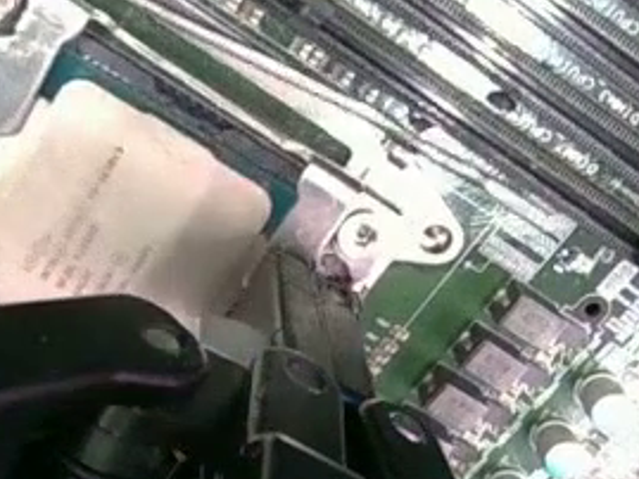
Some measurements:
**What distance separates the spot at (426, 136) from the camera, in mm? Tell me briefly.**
It's roughly 160 millimetres from the lens.

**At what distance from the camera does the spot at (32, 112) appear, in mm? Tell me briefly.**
Looks like 148 millimetres.

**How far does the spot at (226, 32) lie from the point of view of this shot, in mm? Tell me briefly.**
151 millimetres, roughly.

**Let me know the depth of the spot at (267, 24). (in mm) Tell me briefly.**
It's 151 millimetres away.

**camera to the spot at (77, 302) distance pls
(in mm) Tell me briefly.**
I'd say 109 millimetres.

